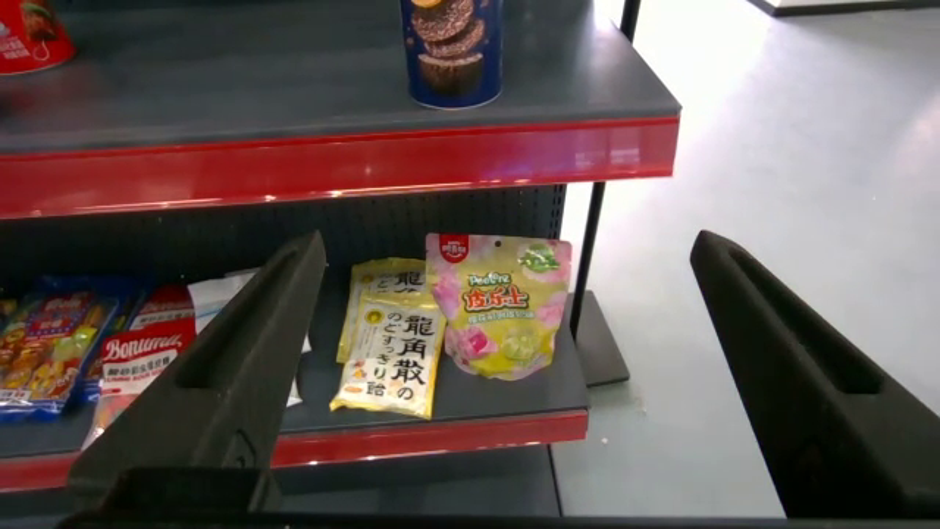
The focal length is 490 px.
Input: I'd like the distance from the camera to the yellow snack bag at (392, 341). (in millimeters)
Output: It's roughly 687 millimeters from the lens.
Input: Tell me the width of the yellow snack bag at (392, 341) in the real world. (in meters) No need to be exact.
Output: roughly 0.12 meters
